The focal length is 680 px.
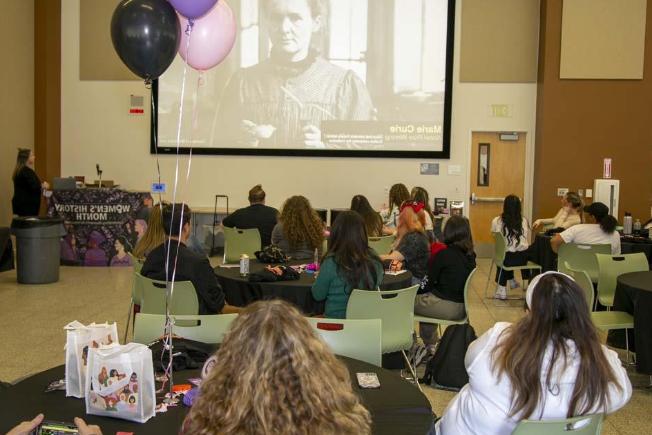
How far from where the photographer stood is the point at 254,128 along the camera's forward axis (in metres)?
10.9

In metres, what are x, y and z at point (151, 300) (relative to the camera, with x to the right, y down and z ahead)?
(-1.09, 0.52, 4.23)

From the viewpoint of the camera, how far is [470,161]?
10.7m

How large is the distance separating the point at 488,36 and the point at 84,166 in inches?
269

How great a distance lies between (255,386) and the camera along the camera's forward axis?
4.63ft

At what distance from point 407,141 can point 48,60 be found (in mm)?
5951

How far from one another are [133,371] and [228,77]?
927 cm

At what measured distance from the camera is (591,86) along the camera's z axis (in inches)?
403

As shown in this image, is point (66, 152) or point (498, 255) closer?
point (498, 255)

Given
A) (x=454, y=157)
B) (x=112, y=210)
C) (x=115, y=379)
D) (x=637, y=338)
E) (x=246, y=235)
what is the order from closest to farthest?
(x=115, y=379)
(x=637, y=338)
(x=246, y=235)
(x=112, y=210)
(x=454, y=157)

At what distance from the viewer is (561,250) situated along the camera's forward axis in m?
6.35

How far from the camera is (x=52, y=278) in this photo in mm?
7962

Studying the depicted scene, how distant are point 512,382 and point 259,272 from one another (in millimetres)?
2759

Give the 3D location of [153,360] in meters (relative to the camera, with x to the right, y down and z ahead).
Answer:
(-0.68, 0.56, 2.66)

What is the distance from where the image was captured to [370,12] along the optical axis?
10.7 metres

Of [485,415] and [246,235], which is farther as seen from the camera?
[246,235]

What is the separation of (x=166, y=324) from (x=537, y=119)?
354 inches

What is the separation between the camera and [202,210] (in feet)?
34.6

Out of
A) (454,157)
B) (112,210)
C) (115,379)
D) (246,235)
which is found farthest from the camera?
(454,157)

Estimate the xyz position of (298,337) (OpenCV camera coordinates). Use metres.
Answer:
(-0.06, 0.26, 1.46)

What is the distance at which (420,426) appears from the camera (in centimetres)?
215

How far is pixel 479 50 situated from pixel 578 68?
145 cm

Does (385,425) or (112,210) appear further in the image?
(112,210)
